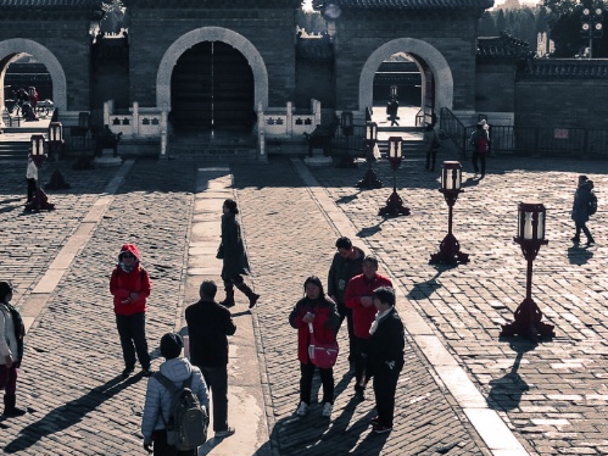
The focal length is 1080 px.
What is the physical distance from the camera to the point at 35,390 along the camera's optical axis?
35.3 ft

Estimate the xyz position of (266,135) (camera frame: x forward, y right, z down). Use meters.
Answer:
(31.45, -1.11, -2.69)

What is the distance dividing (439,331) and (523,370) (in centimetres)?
171

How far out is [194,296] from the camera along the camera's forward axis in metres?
14.8

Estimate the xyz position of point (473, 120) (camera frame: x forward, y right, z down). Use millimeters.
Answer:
(33138, 5125, -3281)

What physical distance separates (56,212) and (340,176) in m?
8.52

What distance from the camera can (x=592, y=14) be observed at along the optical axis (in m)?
44.7

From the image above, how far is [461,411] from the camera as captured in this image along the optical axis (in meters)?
10.1

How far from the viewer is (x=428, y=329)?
13.1 metres

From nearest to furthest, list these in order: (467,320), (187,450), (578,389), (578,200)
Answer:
(187,450) < (578,389) < (467,320) < (578,200)

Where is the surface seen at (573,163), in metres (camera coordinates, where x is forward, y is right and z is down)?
(30.92, 7.55, -1.81)

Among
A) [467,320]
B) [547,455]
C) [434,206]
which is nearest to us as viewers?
[547,455]

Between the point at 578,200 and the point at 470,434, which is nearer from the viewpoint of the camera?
the point at 470,434

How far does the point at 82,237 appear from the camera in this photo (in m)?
18.8

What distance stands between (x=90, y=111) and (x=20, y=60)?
1843 centimetres

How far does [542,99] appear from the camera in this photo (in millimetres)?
34282

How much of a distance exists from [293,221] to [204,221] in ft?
5.63

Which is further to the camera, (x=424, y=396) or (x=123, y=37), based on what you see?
(x=123, y=37)

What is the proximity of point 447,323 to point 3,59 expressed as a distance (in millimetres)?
23681

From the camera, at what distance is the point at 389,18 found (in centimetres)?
3378

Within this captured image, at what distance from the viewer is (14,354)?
9815 mm

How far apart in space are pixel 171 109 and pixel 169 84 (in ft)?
3.29

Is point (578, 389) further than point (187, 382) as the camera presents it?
Yes
